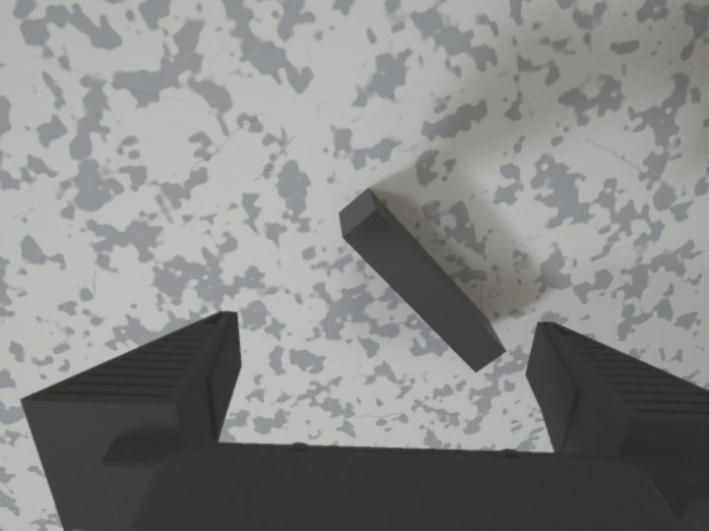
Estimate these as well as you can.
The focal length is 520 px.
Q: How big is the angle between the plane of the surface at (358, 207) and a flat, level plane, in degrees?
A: About 90 deg
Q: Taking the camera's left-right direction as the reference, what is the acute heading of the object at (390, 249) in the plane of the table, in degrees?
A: About 49 deg
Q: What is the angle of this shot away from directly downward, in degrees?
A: About 26 deg
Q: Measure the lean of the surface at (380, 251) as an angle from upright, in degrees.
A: About 90 deg
